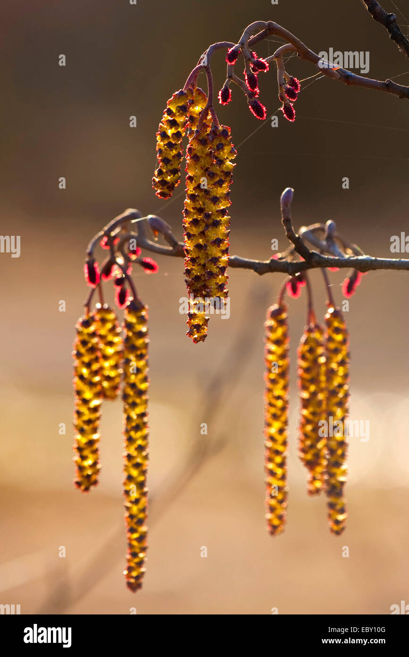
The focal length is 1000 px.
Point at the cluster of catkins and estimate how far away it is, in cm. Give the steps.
Position in the image: (99, 384)
Opposite edges: (94, 266), (131, 589)
Size in pixels = sqrt((131 - 94)^2 + (589 - 266)^2) = 325 px
True size ≈ 8.5 cm
Distance = focal length * true size / size in pixels = 1000 * 8.5 / 325 = 26.2 cm
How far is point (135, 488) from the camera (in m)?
0.262
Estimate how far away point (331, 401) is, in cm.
27.4
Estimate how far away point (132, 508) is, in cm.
26.1
